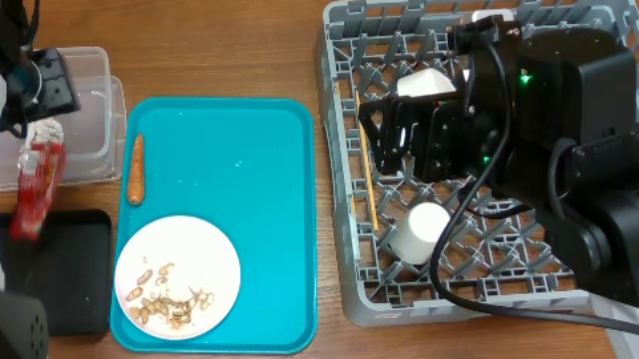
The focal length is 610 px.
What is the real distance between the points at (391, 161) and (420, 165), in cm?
2.5
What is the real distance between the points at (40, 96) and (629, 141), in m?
0.533
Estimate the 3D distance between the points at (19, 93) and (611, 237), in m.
0.516
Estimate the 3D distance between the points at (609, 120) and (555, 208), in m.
0.060
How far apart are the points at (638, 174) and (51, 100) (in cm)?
54.0
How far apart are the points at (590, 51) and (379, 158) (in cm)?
18.6
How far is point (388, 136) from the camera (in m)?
0.492
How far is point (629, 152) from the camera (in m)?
0.380
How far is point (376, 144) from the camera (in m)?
0.533
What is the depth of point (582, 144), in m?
0.369
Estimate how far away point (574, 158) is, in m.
0.373
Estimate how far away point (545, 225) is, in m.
0.392
